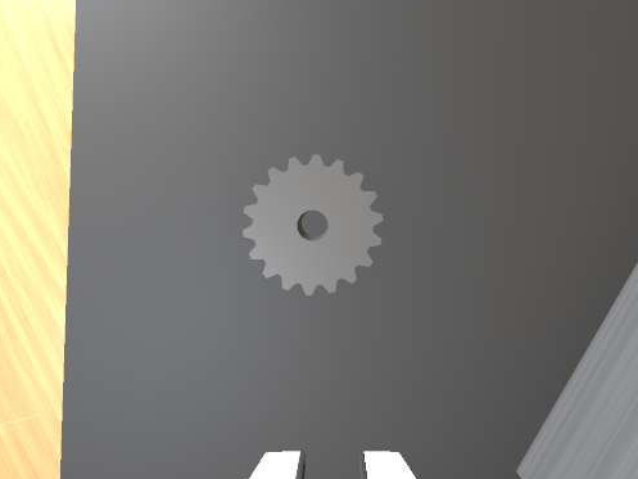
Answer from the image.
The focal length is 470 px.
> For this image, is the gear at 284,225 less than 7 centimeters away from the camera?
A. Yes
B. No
B. No
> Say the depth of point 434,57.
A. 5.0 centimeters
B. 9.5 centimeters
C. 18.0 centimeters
C. 18.0 centimeters
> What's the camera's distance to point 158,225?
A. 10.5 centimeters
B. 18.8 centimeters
B. 18.8 centimeters
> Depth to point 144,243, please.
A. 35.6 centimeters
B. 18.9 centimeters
B. 18.9 centimeters
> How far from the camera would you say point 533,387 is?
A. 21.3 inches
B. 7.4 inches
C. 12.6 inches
B. 7.4 inches
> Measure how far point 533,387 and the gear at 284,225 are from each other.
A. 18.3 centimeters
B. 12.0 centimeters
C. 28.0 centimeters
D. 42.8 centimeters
B. 12.0 centimeters
